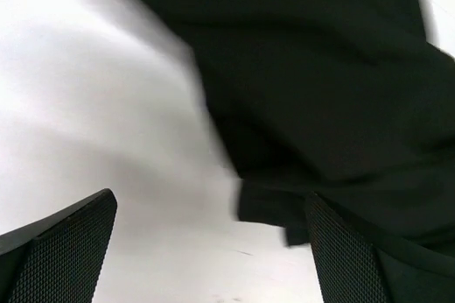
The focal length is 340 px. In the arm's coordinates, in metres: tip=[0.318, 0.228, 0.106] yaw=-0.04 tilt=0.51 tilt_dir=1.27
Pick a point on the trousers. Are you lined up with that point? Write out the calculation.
Trousers: pixel (337, 93)
Where the gripper would land: (194, 130)
Offset right in the image ≈ 0.090 m
Offset up in the image ≈ 0.029 m
Image right, in the arm's axes = (cos(yaw), sin(yaw)) = (cos(-0.04), sin(-0.04)) = (0.999, -0.040)
Image up, in the arm's axes = (-sin(yaw), cos(yaw)) = (0.040, 0.999)
Move = offset right × image right + offset up × image up = 0.090 × (0.999, -0.040) + 0.029 × (0.040, 0.999) = (0.091, 0.025) m
Target = tip + move = (0.318, 0.228) + (0.091, 0.025) = (0.409, 0.253) m
Distance to move = √(0.091² + 0.025²) = 0.094 m
Lined up (within 0.02 m)? 0.094 ≥ 0.02, so no
